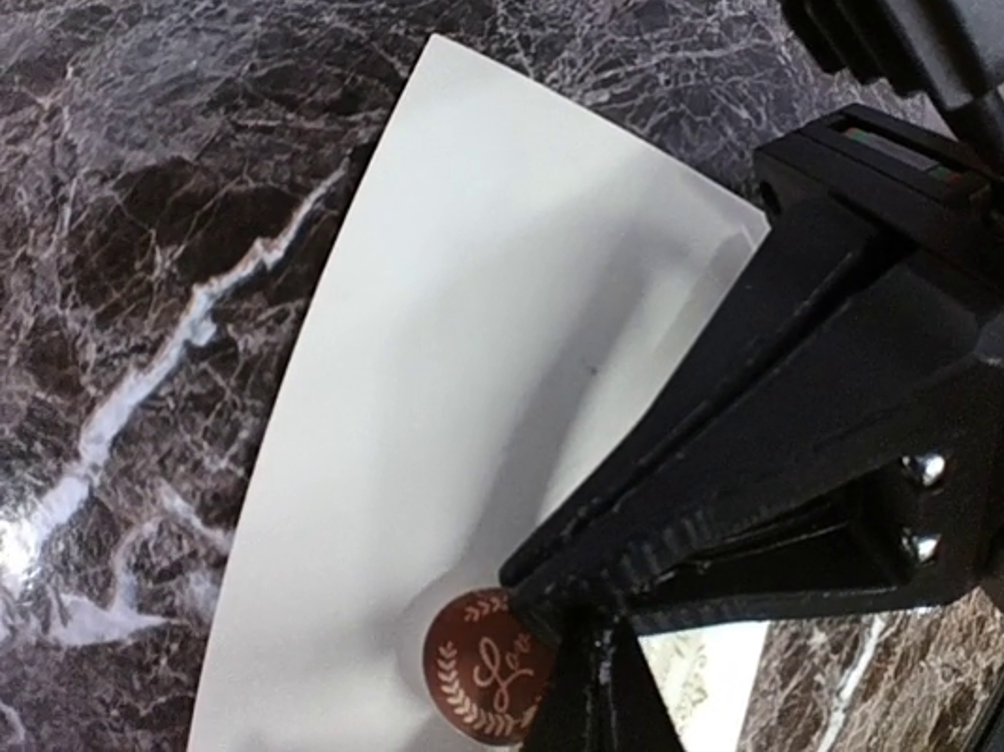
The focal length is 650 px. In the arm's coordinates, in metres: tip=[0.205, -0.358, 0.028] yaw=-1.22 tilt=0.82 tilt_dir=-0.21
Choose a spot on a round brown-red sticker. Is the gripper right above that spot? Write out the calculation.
Round brown-red sticker: pixel (486, 668)
Spot straight below the gripper: (555, 624)
Offset right in the picture ≈ -0.017 m
Offset up in the picture ≈ -0.005 m
Picture right, in the arm's axes = (cos(yaw), sin(yaw)) = (cos(-1.22), sin(-1.22)) = (0.344, -0.939)
Picture up, in the arm's axes = (-sin(yaw), cos(yaw)) = (0.939, 0.344)
Move = offset right · picture right + offset up · picture up = -0.017 · (0.344, -0.939) + (-0.005) · (0.939, 0.344) = (-0.011, 0.014) m
Goal = tip + move = (0.205, -0.358) + (-0.011, 0.014) = (0.194, -0.344) m
Length of the move = √((-0.011)² + 0.014²) = 0.018 m
Lined up (within 0.02 m)? 0.018 < 0.02, so yes
